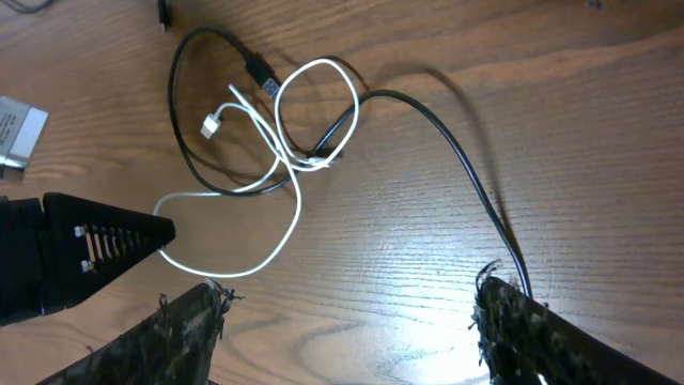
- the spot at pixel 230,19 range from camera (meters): 0.315
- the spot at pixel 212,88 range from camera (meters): 0.339
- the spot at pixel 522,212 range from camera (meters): 0.239
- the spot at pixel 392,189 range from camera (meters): 0.277
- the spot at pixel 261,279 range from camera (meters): 0.356
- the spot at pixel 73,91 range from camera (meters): 0.439
